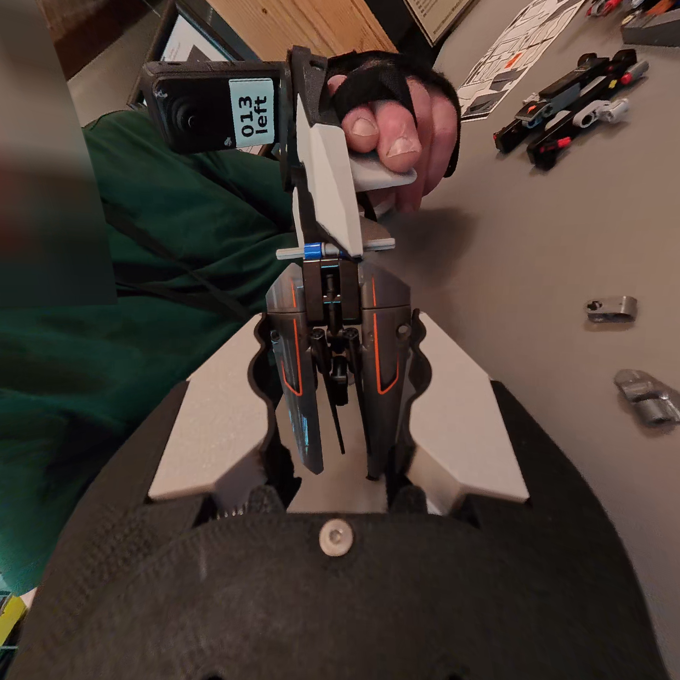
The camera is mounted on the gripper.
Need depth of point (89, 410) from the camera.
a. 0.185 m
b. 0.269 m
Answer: b. 0.269 m
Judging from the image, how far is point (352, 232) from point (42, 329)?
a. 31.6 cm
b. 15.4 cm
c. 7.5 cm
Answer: a. 31.6 cm
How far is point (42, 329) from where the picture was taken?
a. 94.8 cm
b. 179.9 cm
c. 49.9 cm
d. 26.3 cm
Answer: d. 26.3 cm
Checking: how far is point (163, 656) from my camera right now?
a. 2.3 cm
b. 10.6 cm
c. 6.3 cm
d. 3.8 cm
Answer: d. 3.8 cm
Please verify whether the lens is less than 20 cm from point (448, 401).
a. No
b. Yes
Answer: b. Yes
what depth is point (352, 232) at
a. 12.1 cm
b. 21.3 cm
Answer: a. 12.1 cm
